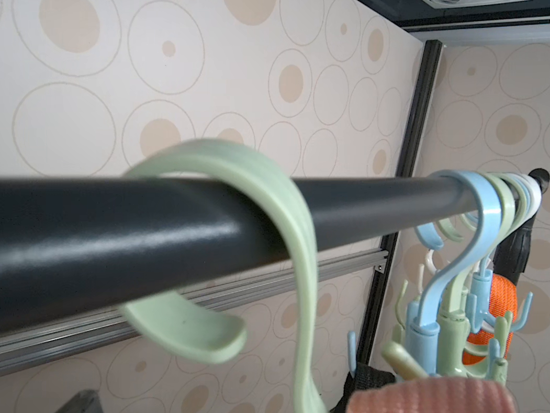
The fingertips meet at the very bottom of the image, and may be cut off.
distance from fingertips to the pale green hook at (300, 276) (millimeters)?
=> 41 mm
